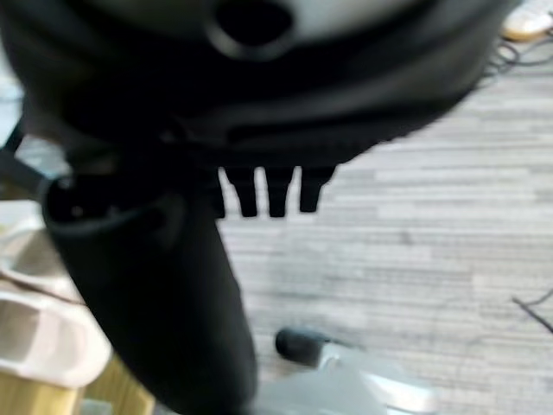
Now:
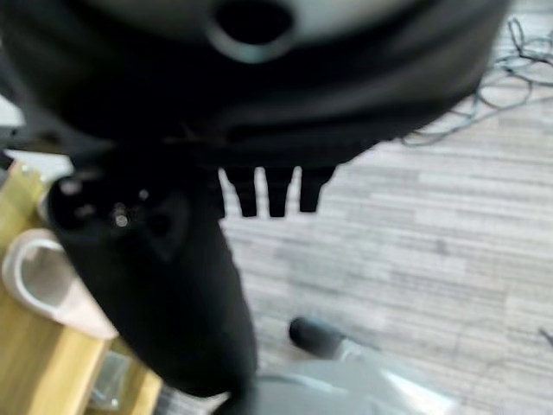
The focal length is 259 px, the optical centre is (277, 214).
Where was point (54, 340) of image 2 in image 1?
[22, 396]
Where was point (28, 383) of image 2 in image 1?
out of view
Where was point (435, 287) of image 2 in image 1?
[406, 277]
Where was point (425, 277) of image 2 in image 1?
[396, 268]
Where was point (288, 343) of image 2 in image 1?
[276, 357]
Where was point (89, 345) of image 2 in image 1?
[61, 396]
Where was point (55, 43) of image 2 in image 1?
on the gripper
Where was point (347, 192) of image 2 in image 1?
hidden
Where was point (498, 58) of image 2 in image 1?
hidden
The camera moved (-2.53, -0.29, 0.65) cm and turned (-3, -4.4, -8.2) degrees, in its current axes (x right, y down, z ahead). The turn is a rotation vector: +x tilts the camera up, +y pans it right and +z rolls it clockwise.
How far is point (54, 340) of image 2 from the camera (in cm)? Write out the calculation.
Same point in image 1: (22, 396)
Lens distortion: too large to triangulate
Depth ≈ 37.0 cm
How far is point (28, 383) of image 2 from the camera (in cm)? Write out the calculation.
Same point in image 1: out of view, so can't triangulate
Depth ≈ 35.5 cm
